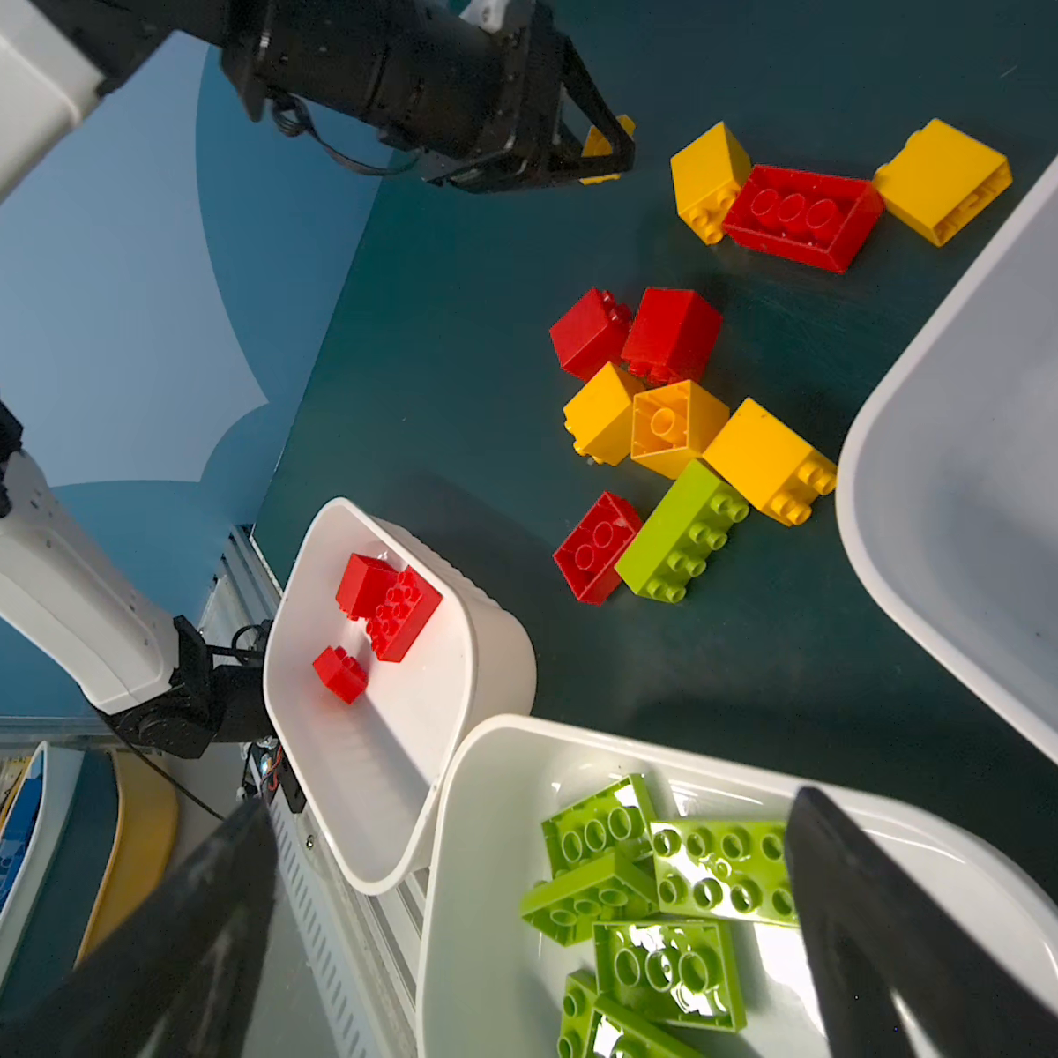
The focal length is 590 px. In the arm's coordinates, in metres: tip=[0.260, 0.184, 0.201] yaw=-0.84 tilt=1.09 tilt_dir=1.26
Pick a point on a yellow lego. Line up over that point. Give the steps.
Yellow lego: at (945, 178)
Going straight down, the gripper lands at: (873, 784)
Offset right in the image ≈ 0.079 m
Offset up in the image ≈ 0.209 m
Image right, in the arm's axes = (cos(yaw), sin(yaw)) = (cos(-0.84), sin(-0.84)) = (0.667, -0.745)
Image up, in the arm's axes = (-sin(yaw), cos(yaw)) = (0.745, 0.667)
Move = offset right × image right + offset up × image up = 0.079 × (0.667, -0.745) + 0.209 × (0.745, 0.667) = (0.208, 0.081) m
Goal = tip + move = (0.260, 0.184) + (0.208, 0.081) = (0.468, 0.265) m
Distance to move = √(0.208² + 0.081²) = 0.223 m
Lined up to begin with (within 0.02 m)? 0.223 ≥ 0.02, so no
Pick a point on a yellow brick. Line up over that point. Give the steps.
Yellow brick: at (598, 413)
Going straight down, the gripper lands at: (873, 784)
Offset right in the image ≈ -0.091 m
Offset up in the image ≈ 0.173 m
Image right, in the arm's axes = (cos(yaw), sin(yaw)) = (cos(-0.84), sin(-0.84)) = (0.667, -0.745)
Image up, in the arm's axes = (-sin(yaw), cos(yaw)) = (0.745, 0.667)
Move = offset right × image right + offset up × image up = -0.091 × (0.667, -0.745) + 0.173 × (0.745, 0.667) = (0.068, 0.183) m
Goal = tip + move = (0.260, 0.184) + (0.068, 0.183) = (0.328, 0.367) m
Distance to move = √(0.068² + 0.183²) = 0.195 m
Lined up to begin with (within 0.02 m)? 0.195 ≥ 0.02, so no
